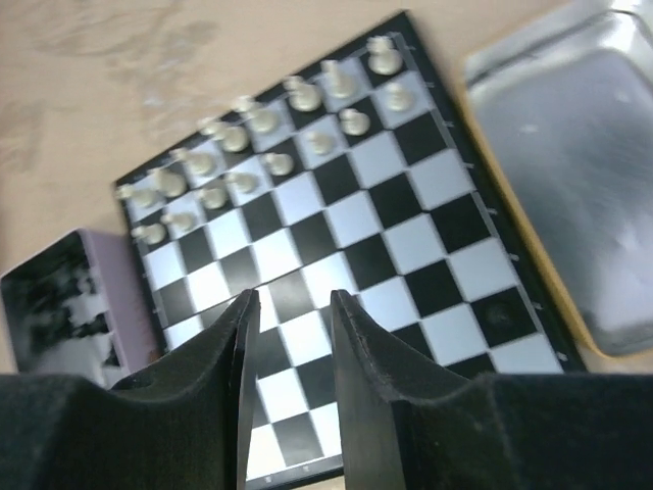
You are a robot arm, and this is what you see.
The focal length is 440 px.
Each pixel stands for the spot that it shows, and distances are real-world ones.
From pixel (327,102), how far is pixel (373,342)? Round it.

0.26 m

Pixel (373,342) vs pixel (94,176), which is nearer the lens?

pixel (373,342)

Depth check: is pixel (240,404) in front of pixel (327,102) from the camera's point of view?

yes

Can you estimate how far pixel (374,347) is from pixel (487,213)? Round it.

0.22 m

What's the distance to pixel (487,213) from the camera position? Round it.

0.29 m

